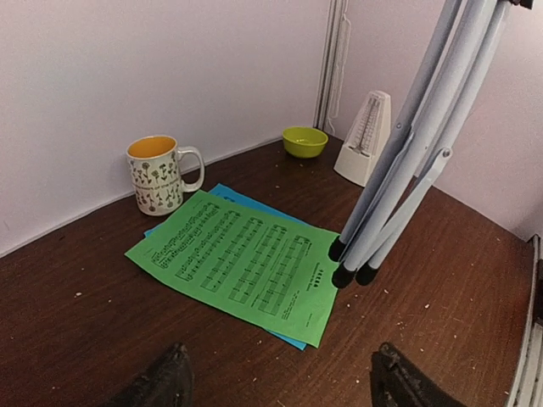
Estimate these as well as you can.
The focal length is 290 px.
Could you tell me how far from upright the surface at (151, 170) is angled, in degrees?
2
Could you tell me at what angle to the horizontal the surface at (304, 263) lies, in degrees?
2
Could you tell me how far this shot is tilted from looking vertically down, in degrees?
53
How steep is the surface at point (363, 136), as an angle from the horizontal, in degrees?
84
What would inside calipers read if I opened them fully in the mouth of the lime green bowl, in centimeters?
10.6
